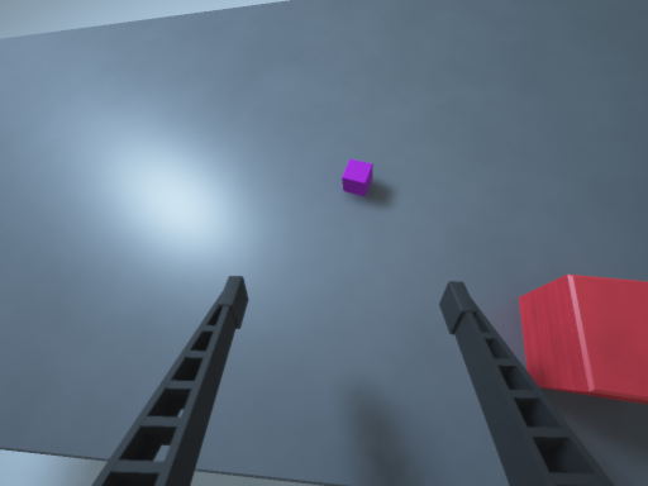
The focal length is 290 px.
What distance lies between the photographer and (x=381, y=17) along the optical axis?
0.33 m

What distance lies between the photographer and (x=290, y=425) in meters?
0.18

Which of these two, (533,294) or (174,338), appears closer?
(533,294)

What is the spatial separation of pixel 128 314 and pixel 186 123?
20.1cm

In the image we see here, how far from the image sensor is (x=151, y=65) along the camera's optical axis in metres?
0.36

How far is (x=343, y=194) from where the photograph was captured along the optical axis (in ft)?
0.79

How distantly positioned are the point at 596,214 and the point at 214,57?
0.41 metres

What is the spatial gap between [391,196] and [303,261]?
90 millimetres

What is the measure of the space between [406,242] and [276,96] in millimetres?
210

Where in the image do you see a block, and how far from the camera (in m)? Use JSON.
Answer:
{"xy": [357, 177], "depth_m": 0.223}

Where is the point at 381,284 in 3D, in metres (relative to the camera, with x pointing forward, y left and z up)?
(0.207, -0.042, -0.030)

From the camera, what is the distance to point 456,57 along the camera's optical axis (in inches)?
11.43

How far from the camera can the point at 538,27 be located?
292 mm

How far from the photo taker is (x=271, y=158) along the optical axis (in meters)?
0.27

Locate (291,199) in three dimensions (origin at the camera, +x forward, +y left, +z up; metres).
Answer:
(0.247, 0.028, 0.038)

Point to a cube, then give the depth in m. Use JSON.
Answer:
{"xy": [589, 337], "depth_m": 0.130}

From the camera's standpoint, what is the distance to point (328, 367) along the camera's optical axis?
0.19 m

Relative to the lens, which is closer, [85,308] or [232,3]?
[85,308]

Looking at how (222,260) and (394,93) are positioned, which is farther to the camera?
(394,93)
